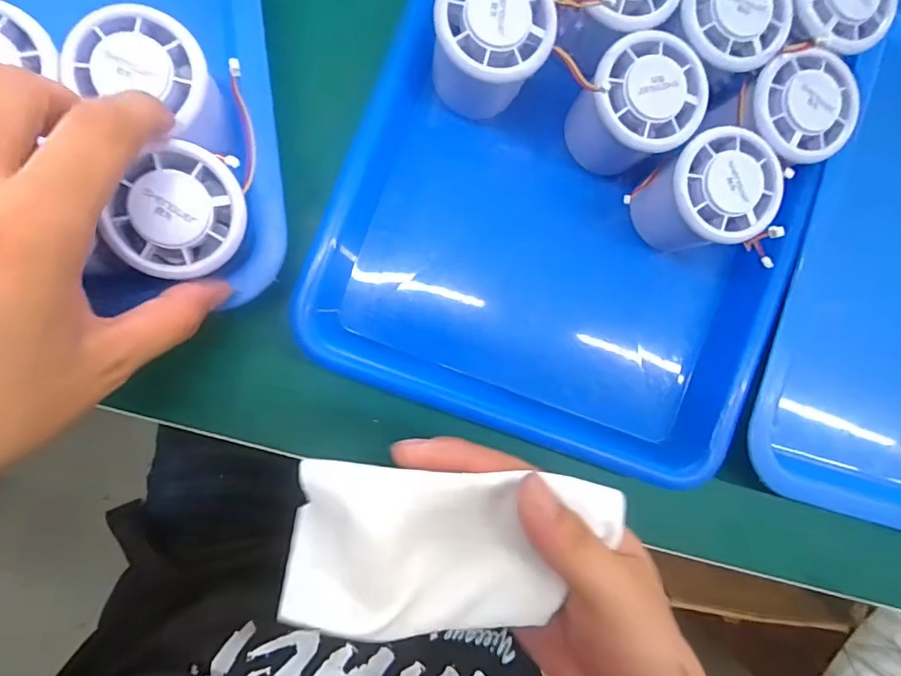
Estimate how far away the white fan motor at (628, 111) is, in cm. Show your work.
Endpoints: (681, 39), (597, 175)
Actual size ≈ 8.4 cm
Size in the image = √((681 - 597)² + (175 - 39)²) = 160 px
Focal length ≈ 510 px
Distance = focal length × actual size / size in the image = 510 × 8.4 / 160 = 26.8 cm
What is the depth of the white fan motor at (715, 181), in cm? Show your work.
Endpoints: (630, 196), (783, 196)
Actual size ≈ 8.1 cm
Size in the image = 783 - 630 = 153 px
Distance = focal length × actual size / size in the image = 510 × 8.1 / 153 = 27.0 cm
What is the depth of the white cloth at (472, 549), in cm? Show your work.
Endpoints: (292, 530), (617, 547)
Actual size ≈ 13.3 cm
Size in the image = √((617 - 292)² + (547 - 530)²) = 325 px
Distance = focal length × actual size / size in the image = 510 × 13.3 / 325 = 20.9 cm
